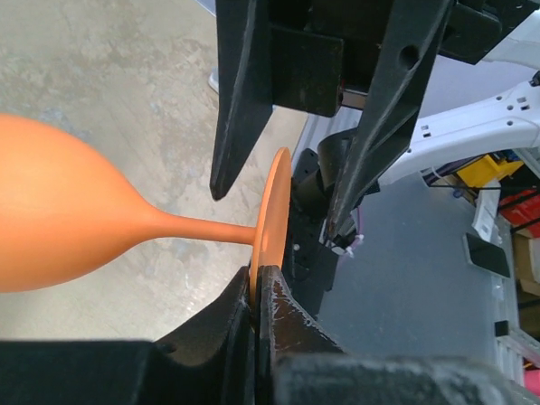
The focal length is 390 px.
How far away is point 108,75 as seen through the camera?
1.641 feet

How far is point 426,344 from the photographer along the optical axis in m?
0.599

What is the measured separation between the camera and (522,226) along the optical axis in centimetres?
218.8

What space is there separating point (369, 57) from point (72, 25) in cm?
45.4

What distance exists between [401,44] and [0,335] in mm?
376

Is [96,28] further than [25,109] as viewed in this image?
Yes

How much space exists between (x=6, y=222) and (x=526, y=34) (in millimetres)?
343

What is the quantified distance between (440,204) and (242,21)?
2.373 ft

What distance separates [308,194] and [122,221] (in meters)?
0.420

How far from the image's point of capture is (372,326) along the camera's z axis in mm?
553

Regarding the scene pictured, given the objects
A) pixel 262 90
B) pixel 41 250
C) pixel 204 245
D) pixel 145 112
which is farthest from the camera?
pixel 145 112

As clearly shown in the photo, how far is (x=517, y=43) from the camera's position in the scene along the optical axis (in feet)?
0.950

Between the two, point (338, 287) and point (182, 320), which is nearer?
point (182, 320)

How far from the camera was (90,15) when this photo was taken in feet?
1.719

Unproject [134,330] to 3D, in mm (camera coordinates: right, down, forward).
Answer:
(-135, 128, 390)

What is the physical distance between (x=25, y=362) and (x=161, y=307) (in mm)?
405

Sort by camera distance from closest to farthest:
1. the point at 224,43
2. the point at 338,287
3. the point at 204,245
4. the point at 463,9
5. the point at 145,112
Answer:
the point at 224,43 < the point at 463,9 < the point at 204,245 < the point at 145,112 < the point at 338,287

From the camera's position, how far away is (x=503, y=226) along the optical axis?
91.4 centimetres

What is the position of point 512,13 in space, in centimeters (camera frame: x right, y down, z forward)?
(16.2, -12.6, 25.3)

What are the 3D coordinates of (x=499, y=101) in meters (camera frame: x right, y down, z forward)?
(0.255, -0.112, 0.422)

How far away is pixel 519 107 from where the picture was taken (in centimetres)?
40.9

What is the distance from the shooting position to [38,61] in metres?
0.456

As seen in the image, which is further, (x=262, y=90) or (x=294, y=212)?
(x=294, y=212)
